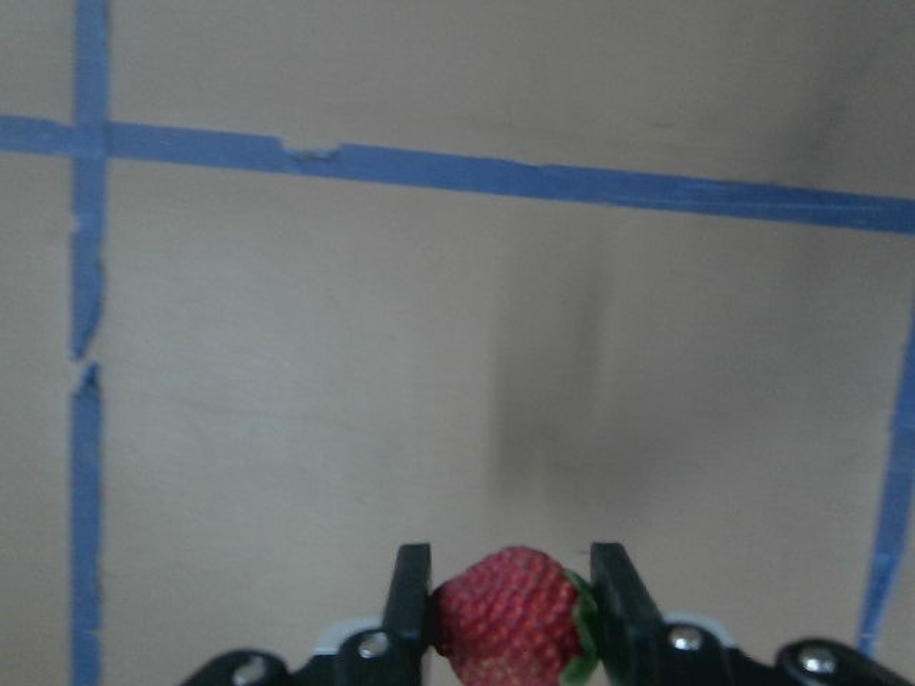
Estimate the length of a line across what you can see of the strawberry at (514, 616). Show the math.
Real size: about 3.3 cm
Edges: (431, 616), (595, 616)
Apparent size = 595 - 431 = 164 px
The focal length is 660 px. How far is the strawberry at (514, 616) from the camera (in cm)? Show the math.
Distance = focal length * real size / apparent size = 660 * 3.3 / 164 = 13.3 cm
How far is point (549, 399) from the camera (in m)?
0.19
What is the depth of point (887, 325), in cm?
19.1
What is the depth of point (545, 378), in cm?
19.3
